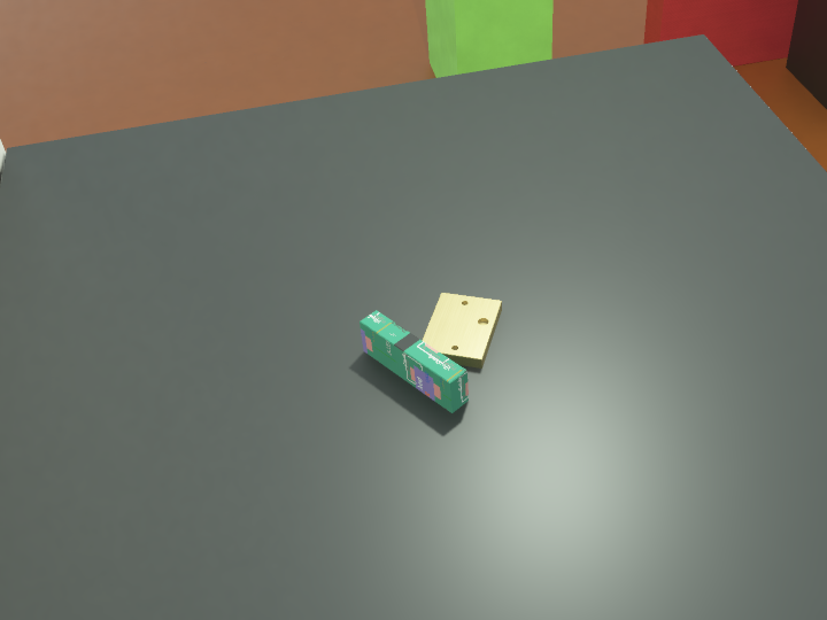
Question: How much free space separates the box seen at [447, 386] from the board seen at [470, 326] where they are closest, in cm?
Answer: 0.8

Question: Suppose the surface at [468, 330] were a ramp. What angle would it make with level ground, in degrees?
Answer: 0

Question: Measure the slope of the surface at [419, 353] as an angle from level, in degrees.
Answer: 1

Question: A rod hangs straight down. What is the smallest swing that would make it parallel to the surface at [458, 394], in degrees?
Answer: 0

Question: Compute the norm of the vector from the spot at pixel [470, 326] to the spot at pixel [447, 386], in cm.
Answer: 10.8

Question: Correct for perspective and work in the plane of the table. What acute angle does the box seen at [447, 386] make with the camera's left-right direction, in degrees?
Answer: 46

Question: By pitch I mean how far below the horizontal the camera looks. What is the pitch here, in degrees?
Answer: 42

